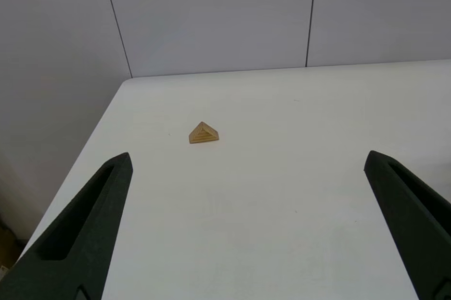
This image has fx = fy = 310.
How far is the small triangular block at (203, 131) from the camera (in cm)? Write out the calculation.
Real span ≈ 4.0 cm
Edge pixels: (190, 133), (214, 130)
Span in pixels = √((214 - 190)² + (133 - 130)²) = 24 px
Depth = focal length × real span / span in pixels = 310 × 4.0 / 24 = 51.7 cm
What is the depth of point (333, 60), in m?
0.695
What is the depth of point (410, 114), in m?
0.532
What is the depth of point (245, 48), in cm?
67.5
